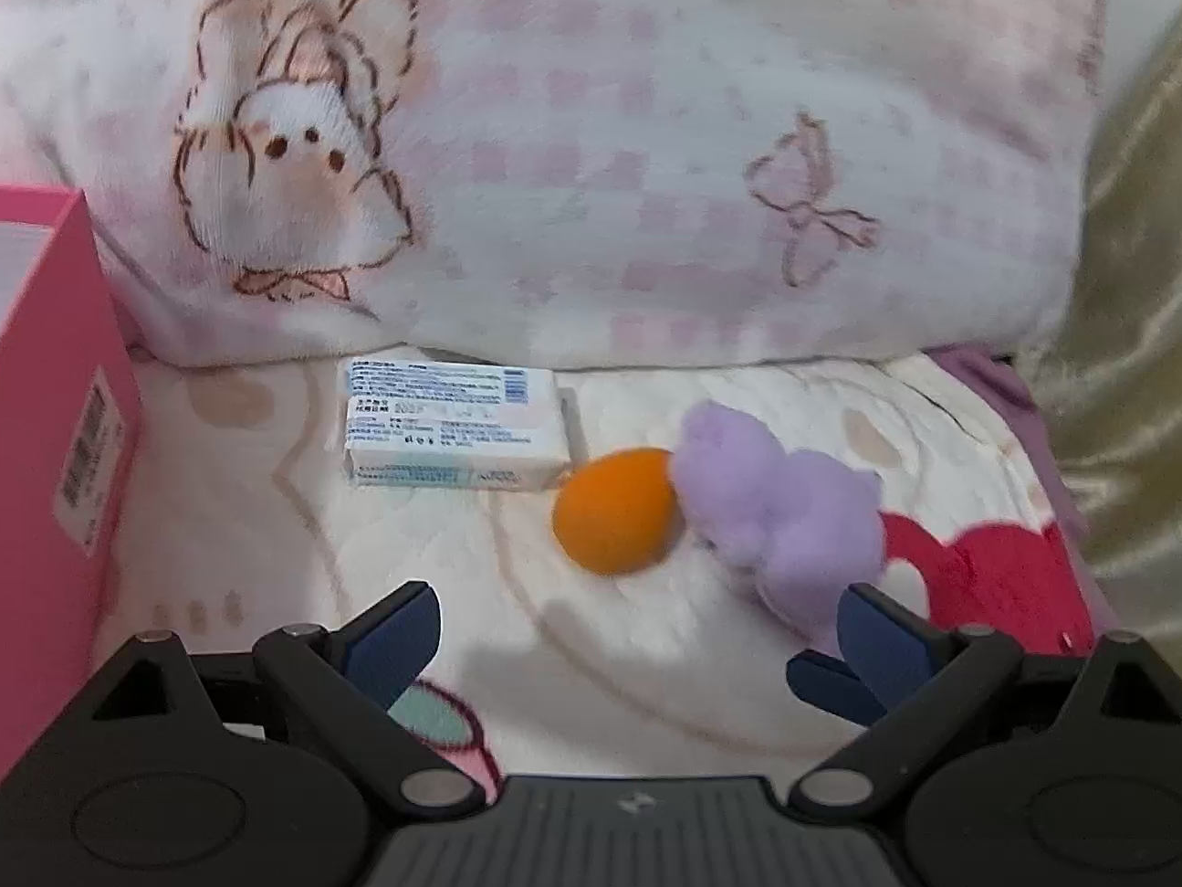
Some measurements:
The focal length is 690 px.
Where would the purple plush toy land, bottom or top, once the image is given a quarter-turn clockwise? bottom
Would cropping away the right half of this picture keep the purple plush toy in view? no
